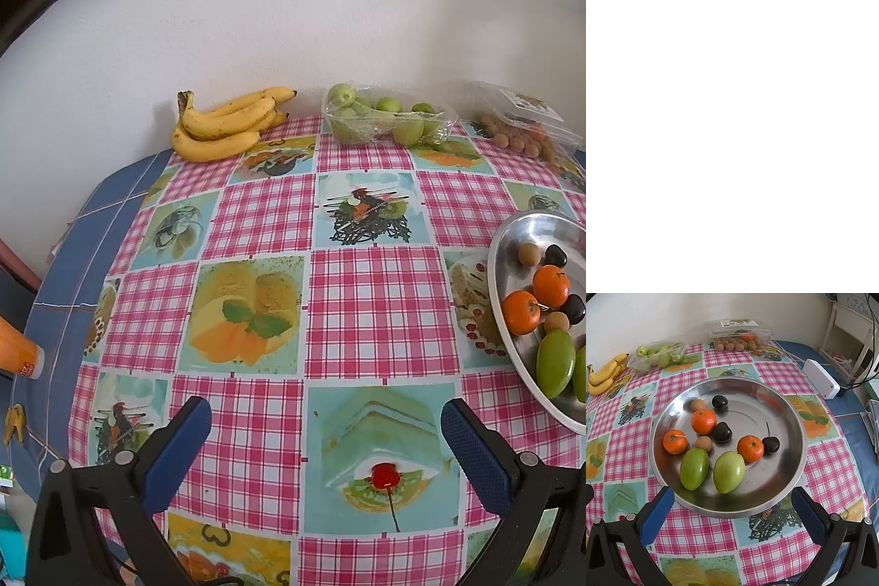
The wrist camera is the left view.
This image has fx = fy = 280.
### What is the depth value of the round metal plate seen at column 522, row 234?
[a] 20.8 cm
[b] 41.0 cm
a

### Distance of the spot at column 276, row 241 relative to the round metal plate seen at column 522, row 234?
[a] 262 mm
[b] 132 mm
a

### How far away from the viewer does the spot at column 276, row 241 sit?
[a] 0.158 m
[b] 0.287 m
b

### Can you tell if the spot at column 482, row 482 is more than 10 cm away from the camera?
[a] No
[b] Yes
a

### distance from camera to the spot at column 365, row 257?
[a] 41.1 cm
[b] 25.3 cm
b

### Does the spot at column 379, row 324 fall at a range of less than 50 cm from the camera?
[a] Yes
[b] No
a

